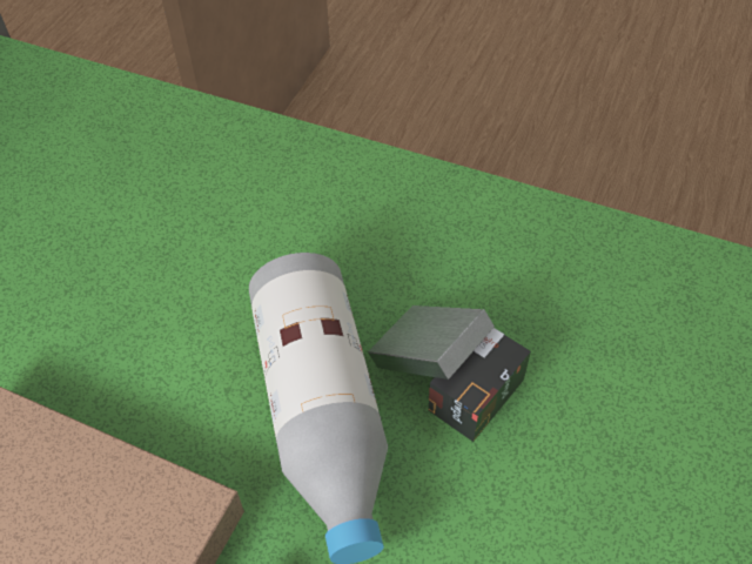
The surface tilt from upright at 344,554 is 1°.
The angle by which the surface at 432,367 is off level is 88°.
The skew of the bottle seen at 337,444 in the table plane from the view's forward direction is 13°.
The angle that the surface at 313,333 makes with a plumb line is 86°.
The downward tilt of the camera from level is 53°.
